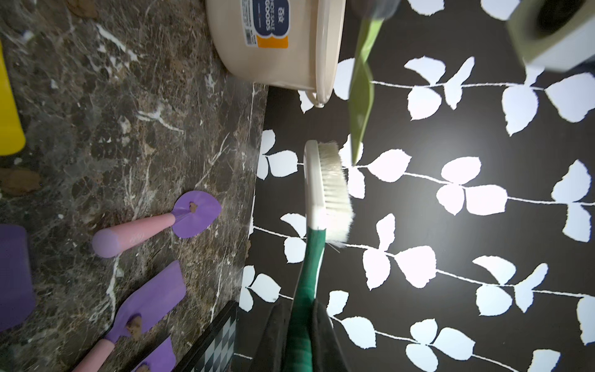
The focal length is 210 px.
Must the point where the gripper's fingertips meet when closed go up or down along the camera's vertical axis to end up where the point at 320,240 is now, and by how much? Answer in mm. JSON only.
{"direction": "up", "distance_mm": 25}

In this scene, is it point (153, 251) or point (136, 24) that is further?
point (153, 251)

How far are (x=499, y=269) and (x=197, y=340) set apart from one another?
2.340 ft

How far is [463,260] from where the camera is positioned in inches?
20.59

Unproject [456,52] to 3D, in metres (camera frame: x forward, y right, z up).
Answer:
(0.502, 0.390, 0.313)

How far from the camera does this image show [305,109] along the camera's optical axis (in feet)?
1.926

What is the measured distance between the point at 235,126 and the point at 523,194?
2.221 feet

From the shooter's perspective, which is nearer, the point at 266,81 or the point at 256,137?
the point at 266,81

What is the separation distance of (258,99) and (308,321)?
1.683ft

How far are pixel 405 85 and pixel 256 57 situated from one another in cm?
41.6

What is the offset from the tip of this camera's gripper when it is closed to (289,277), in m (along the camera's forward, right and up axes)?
(0.529, -0.015, -0.192)

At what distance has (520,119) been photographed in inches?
19.02

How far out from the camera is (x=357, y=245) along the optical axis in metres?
0.578

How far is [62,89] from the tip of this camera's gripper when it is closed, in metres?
0.237

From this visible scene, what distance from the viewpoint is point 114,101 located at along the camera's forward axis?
0.672 feet

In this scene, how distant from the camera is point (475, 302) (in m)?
0.523

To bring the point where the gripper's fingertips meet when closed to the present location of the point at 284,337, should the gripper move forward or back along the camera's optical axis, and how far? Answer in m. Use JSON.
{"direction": "back", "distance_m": 0.019}

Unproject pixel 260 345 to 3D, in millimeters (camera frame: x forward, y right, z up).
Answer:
(69, -11, -48)

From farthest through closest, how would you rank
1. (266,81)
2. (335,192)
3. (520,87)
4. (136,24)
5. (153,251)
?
(520,87) > (266,81) > (153,251) > (136,24) > (335,192)

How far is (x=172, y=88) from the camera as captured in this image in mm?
268

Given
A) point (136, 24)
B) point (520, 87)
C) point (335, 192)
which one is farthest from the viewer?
point (520, 87)

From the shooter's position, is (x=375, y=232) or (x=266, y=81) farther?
(x=375, y=232)

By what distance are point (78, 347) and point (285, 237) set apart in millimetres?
455

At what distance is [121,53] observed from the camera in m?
0.205

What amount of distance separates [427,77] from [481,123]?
0.166m

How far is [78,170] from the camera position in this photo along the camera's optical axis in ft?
0.612

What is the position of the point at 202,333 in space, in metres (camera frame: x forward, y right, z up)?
(0.443, -0.195, -0.282)
